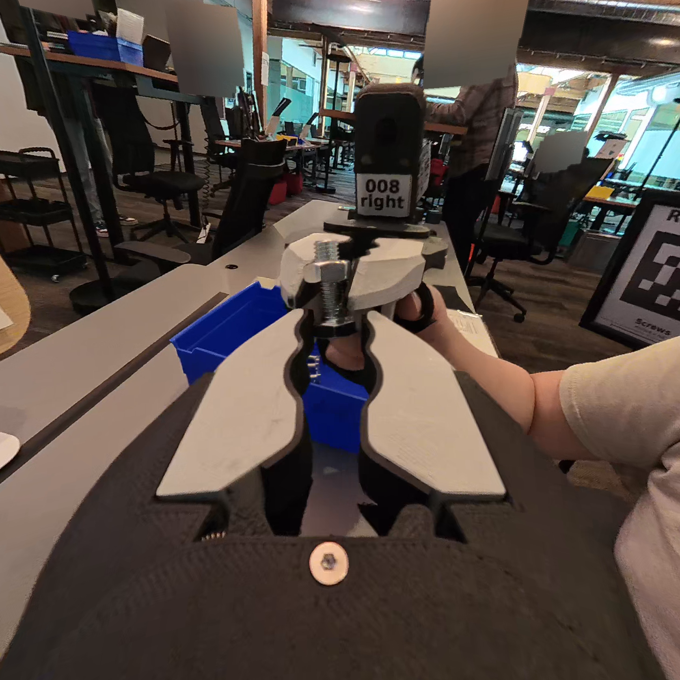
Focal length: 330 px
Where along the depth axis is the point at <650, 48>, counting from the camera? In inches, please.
That's 172.3 in.
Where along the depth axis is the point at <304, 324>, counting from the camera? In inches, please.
That's 4.6 in.
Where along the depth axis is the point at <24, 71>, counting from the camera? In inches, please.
That's 82.6 in.
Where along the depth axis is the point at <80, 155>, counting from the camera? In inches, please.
That's 85.4 in.
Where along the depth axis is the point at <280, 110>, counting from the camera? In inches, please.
That's 164.3 in.
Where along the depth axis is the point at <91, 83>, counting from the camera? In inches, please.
That's 83.5 in.
